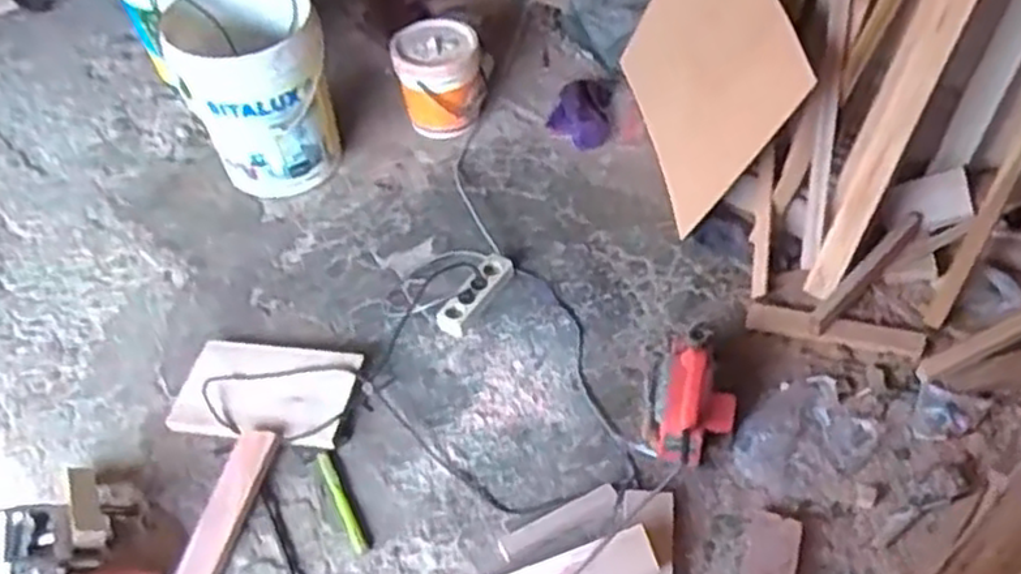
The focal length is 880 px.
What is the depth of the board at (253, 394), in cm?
168.0
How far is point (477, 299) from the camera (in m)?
1.79
